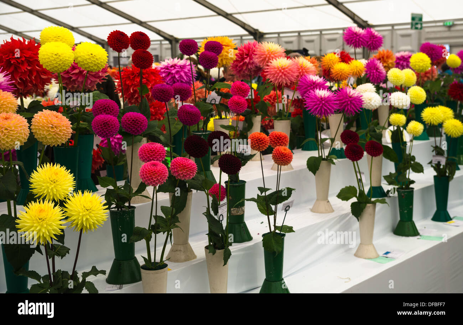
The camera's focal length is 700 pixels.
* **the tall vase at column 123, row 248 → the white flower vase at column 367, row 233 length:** 1.47 m.
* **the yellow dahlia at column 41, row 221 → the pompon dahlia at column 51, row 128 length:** 0.36 m.
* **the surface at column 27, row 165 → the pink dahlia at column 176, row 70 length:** 0.83 m.
